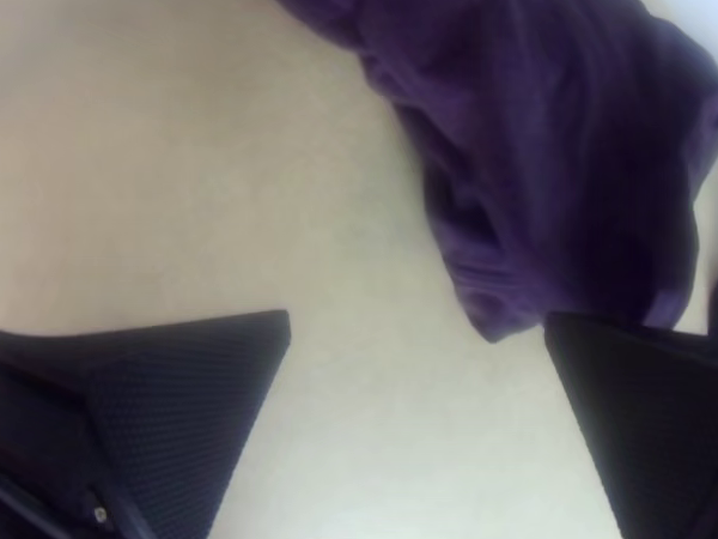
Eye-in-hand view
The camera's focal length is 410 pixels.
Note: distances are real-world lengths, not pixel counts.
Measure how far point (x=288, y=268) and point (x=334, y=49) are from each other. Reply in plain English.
Straight-line distance, point (x=288, y=268) to point (x=334, y=49): 4.2 inches.
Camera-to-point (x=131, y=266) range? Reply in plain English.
The range from the camera to point (x=131, y=266) is 6.0 inches.
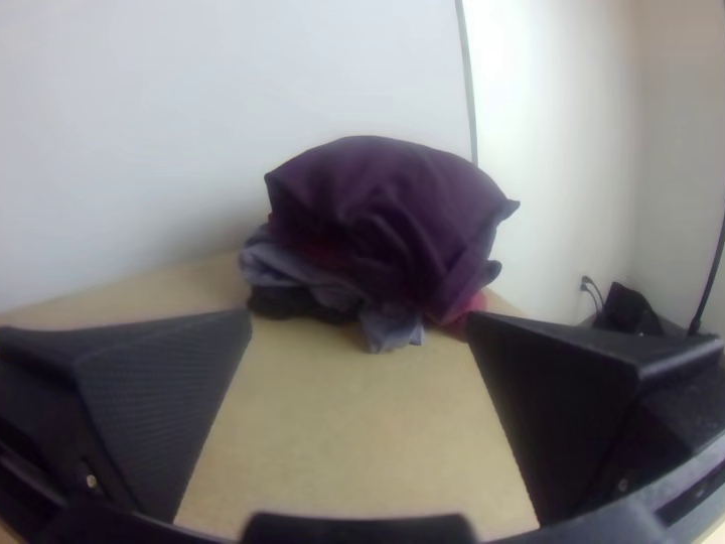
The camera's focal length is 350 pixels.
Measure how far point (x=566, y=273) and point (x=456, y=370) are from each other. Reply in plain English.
Straight-line distance, point (x=566, y=273) to point (x=456, y=370): 41.4 inches.
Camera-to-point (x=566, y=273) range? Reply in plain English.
The range from the camera to point (x=566, y=273) is 42.7 inches.
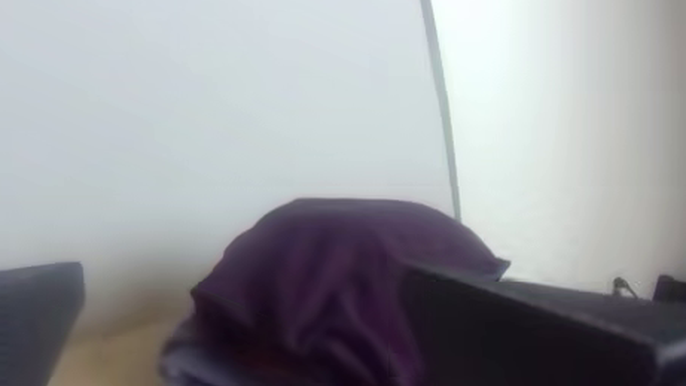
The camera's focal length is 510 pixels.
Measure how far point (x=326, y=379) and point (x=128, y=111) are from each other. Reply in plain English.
Straight-line distance, point (x=326, y=379) to point (x=128, y=111): 18.2 inches.
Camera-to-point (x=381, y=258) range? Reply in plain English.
The range from the camera to point (x=381, y=258) is 15.2 inches.
